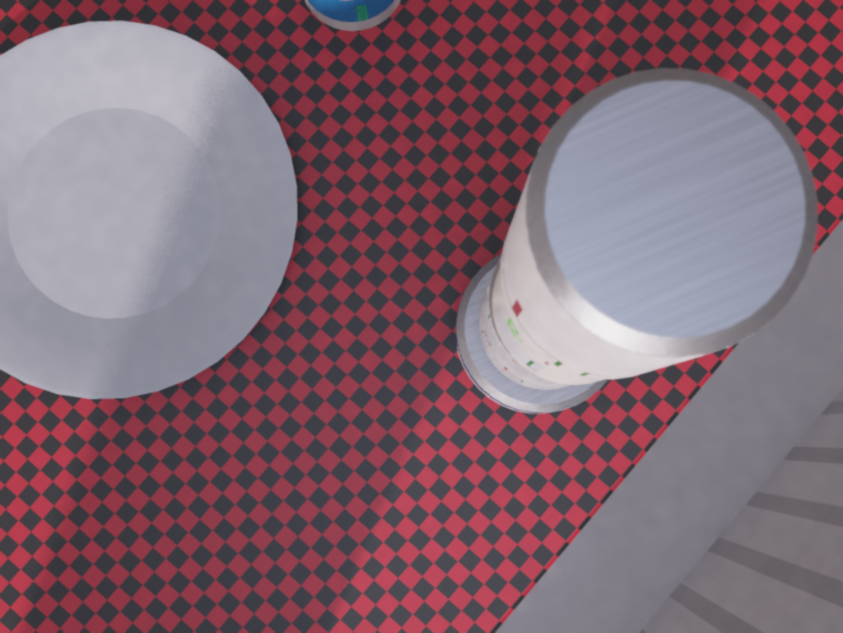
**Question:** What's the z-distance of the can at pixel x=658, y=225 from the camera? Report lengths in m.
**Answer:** 0.292 m

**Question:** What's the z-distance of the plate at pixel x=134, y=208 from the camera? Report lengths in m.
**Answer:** 0.696 m

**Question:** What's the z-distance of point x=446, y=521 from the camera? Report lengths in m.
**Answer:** 0.684 m

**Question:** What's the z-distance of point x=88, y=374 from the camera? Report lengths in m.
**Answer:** 0.677 m

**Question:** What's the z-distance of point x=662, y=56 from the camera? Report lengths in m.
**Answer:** 0.705 m

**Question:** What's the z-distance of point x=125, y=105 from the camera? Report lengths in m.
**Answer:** 0.701 m

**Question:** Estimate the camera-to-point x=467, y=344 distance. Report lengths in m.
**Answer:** 0.657 m

